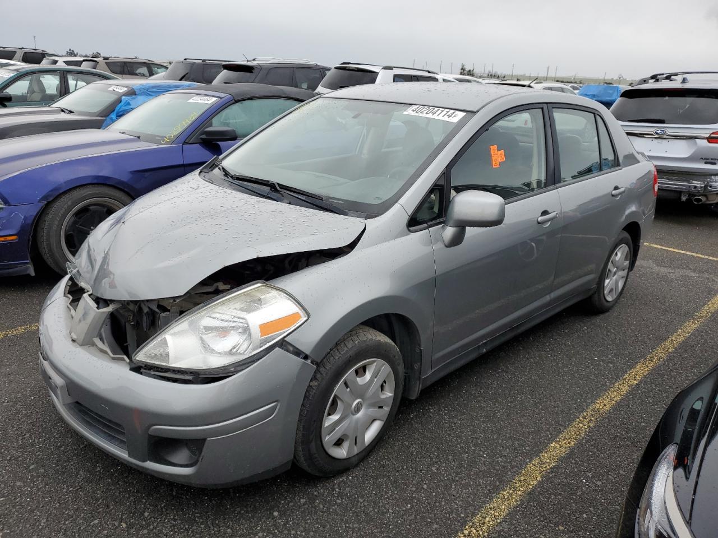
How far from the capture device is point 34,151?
4422 mm

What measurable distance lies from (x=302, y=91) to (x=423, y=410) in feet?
13.9

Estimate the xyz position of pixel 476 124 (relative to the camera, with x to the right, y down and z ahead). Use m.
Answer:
(0.59, -0.72, 2.79)

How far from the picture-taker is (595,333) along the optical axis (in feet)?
12.9

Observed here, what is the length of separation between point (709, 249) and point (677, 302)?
6.77 feet

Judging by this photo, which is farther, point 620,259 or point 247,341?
point 620,259

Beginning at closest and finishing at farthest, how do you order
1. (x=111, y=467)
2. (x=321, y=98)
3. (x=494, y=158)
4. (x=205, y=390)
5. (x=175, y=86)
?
(x=205, y=390) < (x=111, y=467) < (x=494, y=158) < (x=321, y=98) < (x=175, y=86)

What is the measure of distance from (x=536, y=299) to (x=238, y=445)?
6.72ft

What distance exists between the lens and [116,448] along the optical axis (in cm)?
207

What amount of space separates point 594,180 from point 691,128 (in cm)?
424

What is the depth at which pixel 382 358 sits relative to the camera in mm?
2396

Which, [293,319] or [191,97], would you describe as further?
[191,97]

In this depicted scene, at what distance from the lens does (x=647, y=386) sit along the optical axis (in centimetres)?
328

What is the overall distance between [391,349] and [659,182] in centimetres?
610

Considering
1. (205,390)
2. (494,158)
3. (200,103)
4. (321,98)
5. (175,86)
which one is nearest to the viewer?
(205,390)

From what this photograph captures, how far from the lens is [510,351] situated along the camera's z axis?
362 centimetres

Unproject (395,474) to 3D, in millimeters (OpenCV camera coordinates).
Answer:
(159, 907, 2449)

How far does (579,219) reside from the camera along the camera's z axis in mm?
3424

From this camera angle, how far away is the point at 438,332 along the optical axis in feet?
8.78

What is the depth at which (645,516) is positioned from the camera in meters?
1.50

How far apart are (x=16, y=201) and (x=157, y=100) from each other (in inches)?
82.1

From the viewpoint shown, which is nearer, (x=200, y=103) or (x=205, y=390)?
(x=205, y=390)

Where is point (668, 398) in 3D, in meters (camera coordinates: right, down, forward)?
(1.75, 0.73, 3.15)
